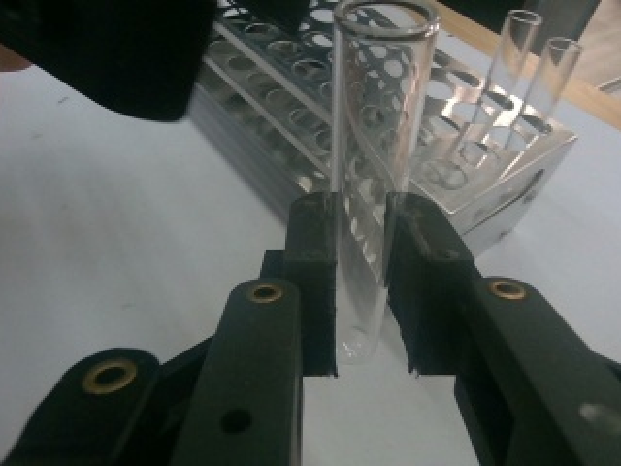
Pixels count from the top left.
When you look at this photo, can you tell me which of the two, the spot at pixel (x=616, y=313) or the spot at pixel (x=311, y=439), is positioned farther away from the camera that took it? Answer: spot at pixel (x=616, y=313)
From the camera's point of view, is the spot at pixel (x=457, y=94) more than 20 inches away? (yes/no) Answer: No.
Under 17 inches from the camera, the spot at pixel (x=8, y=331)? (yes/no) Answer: Yes.
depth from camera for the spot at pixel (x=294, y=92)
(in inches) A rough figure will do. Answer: 8
